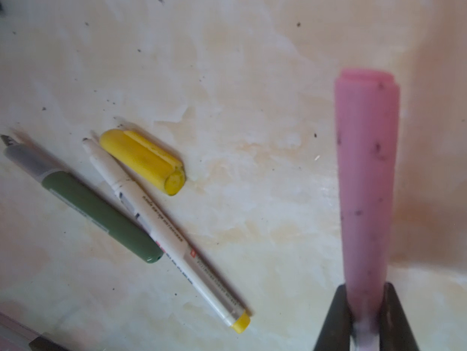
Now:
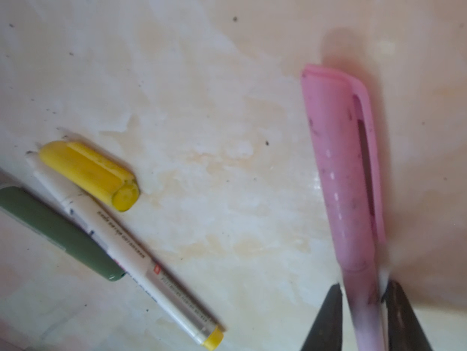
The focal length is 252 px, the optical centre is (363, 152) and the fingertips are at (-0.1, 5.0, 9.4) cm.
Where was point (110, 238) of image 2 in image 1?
[152, 221]
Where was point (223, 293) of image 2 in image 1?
[254, 278]
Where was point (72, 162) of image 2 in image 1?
[129, 148]
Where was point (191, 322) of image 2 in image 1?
[222, 305]
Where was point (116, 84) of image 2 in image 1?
[177, 78]
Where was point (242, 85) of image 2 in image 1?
[297, 82]
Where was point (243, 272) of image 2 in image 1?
[277, 257]
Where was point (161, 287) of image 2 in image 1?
[197, 270]
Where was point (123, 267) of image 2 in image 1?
[163, 249]
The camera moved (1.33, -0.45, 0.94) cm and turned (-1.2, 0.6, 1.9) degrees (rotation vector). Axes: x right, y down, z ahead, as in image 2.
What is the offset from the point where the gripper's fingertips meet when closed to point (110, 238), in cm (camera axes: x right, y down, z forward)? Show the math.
Same point in image 1: (152, 221)
Lens distortion: small
With the camera's turn undone = (152, 221) rotated by (1.2, -0.6, -1.9) degrees = (151, 223)
Disparity in x = 151 − 110 = 41 px
Pixels from centre = 151 − 363 = -212 px
Depth = (focal length × move right − pixels from centre × move ahead) / disparity = (252 × 1.33 − (-212) × 0.94) / 41 = (335.16 − (-199.28)) / 41 = 534.44 / 41 = 13.0 cm
Right of the camera ≈ -13.2 cm
Down from the camera ≈ 4.2 cm
Offset = (right, down, depth) − fingertips = (-13.2, 4.2, 13.0) − (-0.1, 5.0, 9.4) = (-13.1, -0.8, 3.6) cm
Between the fingers? no
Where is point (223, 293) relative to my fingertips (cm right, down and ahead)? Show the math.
Same point in image 1: (254, 278)
Lens distortion: small
With the camera's turn undone = (254, 278) rotated by (1.2, -0.6, -1.9) degrees = (256, 276)
Disparity in x = 256 − 223 = 33 px
Pixels from centre = 256 − 363 = -107 px
Depth = (focal length × move right − pixels from centre × move ahead) / disparity = (252 × 1.33 − (-107) × 0.94) / 33 = (335.16 − (-100.58)) / 33 = 435.74 / 33 = 13.2 cm
Right of the camera ≈ -7.4 cm
Down from the camera ≈ 6.9 cm
Offset = (right, down, depth) − fingertips = (-7.4, 6.9, 13.2) − (-0.1, 5.0, 9.4) = (-7.3, 1.9, 3.8) cm
Between the fingers? no
